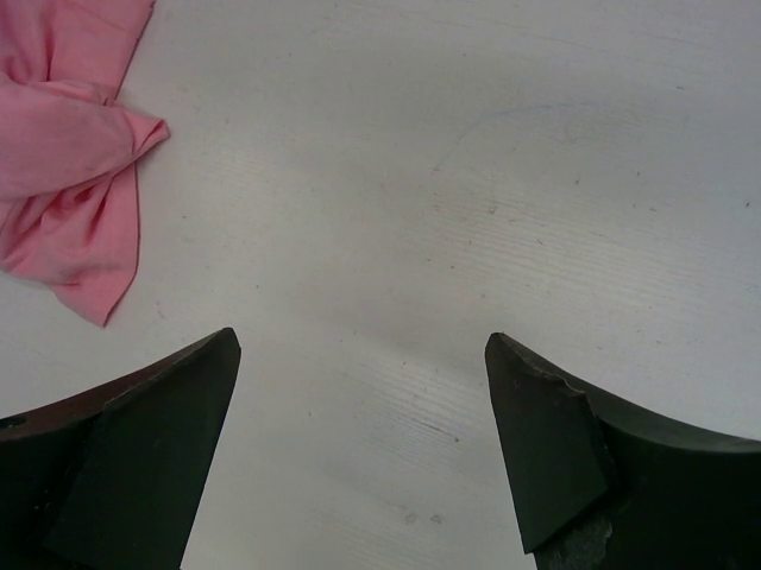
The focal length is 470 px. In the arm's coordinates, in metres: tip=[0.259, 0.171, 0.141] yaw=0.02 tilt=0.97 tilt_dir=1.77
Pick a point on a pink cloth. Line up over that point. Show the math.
Pink cloth: at (73, 145)
Where the gripper would land: (425, 333)
Offset right in the image ≈ -0.211 m
Offset up in the image ≈ 0.114 m
Image right, in the arm's axes = (cos(yaw), sin(yaw)) = (cos(0.02), sin(0.02)) = (1.000, 0.020)
Image up, in the arm's axes = (-sin(yaw), cos(yaw)) = (-0.020, 1.000)
Move = offset right · image right + offset up · image up = -0.211 · (1.000, 0.020) + 0.114 · (-0.020, 1.000) = (-0.213, 0.110) m
Target = tip + move = (0.259, 0.171) + (-0.213, 0.110) = (0.046, 0.281) m
Length of the move = √((-0.213)² + 0.110²) = 0.240 m
Lined up already (within 0.02 m)? 0.240 ≥ 0.02, so no
